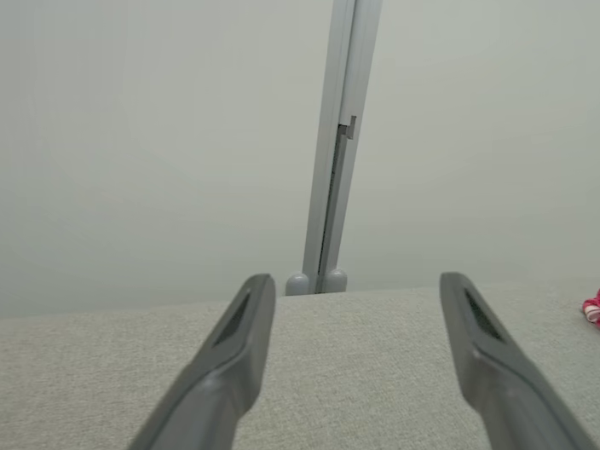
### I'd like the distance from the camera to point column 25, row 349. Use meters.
Roughly 0.315 meters from the viewpoint.

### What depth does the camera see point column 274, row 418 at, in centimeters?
Approximately 25.5 centimeters.

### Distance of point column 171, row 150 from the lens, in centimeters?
I'd say 57.7 centimeters.

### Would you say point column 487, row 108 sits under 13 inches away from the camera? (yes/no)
no

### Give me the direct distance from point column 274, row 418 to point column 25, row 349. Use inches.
Just about 7.2 inches.

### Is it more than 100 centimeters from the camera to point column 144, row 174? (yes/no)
no

